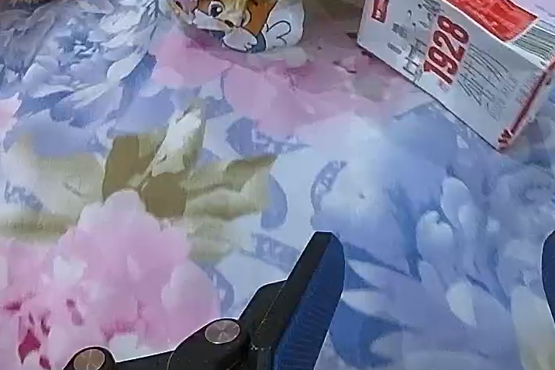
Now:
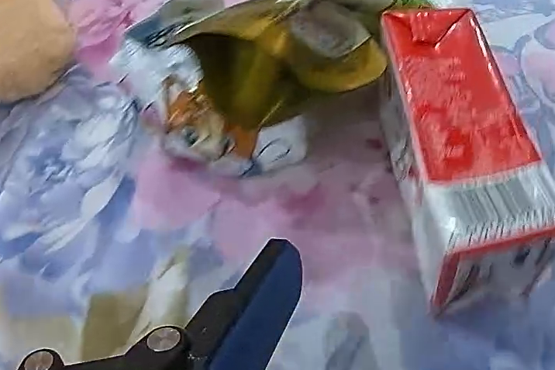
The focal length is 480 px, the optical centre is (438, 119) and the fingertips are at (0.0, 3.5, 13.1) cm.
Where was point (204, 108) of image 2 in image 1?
out of view
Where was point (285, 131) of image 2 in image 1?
[289, 15]
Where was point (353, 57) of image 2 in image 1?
out of view
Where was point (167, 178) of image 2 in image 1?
[185, 52]
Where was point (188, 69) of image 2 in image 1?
out of view
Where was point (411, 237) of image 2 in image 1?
[383, 97]
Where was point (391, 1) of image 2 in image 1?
out of view
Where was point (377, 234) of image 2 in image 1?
[355, 94]
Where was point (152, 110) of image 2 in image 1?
out of view
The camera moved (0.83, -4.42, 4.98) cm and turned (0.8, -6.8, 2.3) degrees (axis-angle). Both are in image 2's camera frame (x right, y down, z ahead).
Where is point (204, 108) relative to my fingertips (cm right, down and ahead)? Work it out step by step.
Match in image 1: out of view, so can't triangulate
Estimated depth: about 13.9 cm
Right of the camera: about -7.4 cm
Down from the camera: about -0.3 cm
From the fingertips = (right, down, depth) - fingertips = (-7.4, -0.3, 13.9) - (0.0, 3.5, 13.1) = (-7.4, -3.8, 0.8) cm
Is that point where the fingertips would close? no
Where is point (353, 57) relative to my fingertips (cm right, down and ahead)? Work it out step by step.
Match in image 1: out of view, so can't triangulate
Estimated depth: about 14.3 cm
Right of the camera = (x - centre x) * depth / focal length = (353 - 438) * 14.3 / 480 = -2.5 cm
Down from the camera = (y - centre y) * depth / focal length = (57 - 119) * 14.3 / 480 = -1.8 cm
From the fingertips = (right, down, depth) - fingertips = (-2.5, -1.8, 14.3) - (0.0, 3.5, 13.1) = (-2.5, -5.3, 1.2) cm
Is that point where the fingertips would close? no
